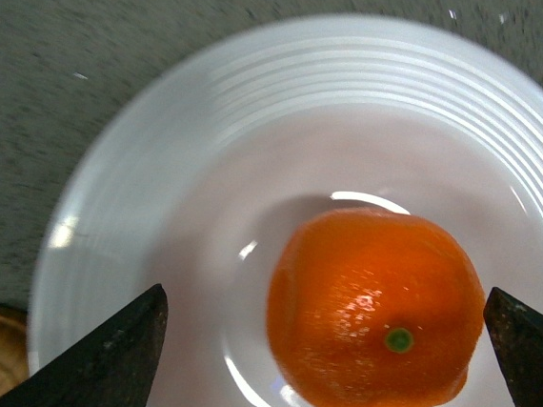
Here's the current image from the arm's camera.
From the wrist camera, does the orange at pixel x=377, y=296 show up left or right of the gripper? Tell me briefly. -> Right for the orange at pixel x=377, y=296.
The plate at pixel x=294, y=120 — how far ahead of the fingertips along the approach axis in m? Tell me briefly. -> Looks like 0.062 metres.
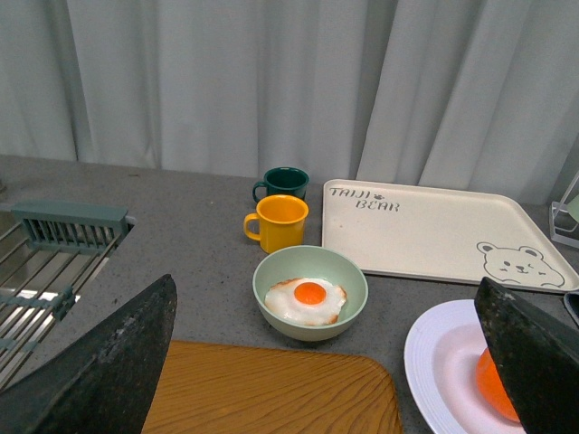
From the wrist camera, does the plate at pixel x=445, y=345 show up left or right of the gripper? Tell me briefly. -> Right for the plate at pixel x=445, y=345.
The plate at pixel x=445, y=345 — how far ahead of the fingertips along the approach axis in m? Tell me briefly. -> Looks like 0.201 metres.
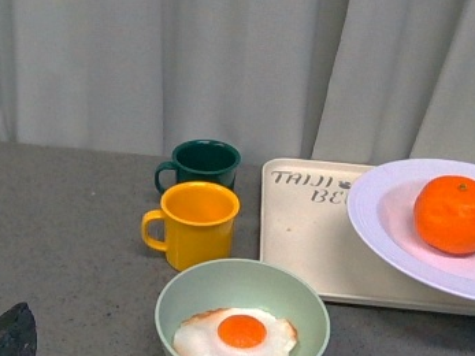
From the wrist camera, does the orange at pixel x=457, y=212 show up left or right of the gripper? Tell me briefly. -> Right for the orange at pixel x=457, y=212.
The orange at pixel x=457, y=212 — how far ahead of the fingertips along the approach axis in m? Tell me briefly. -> Looks like 0.349 metres.
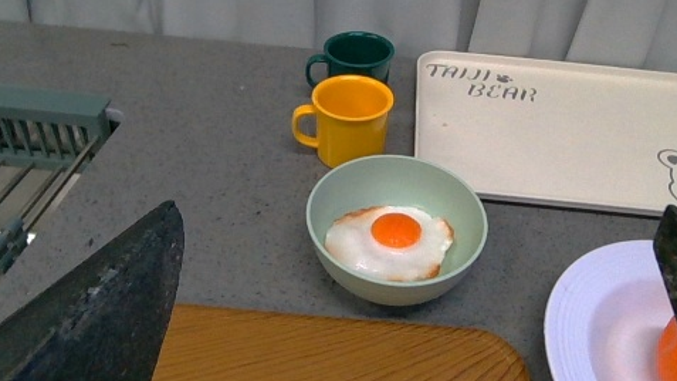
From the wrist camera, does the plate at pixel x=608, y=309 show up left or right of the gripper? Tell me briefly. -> Right for the plate at pixel x=608, y=309.
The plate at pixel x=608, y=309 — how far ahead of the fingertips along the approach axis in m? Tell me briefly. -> Looks like 0.203 metres.
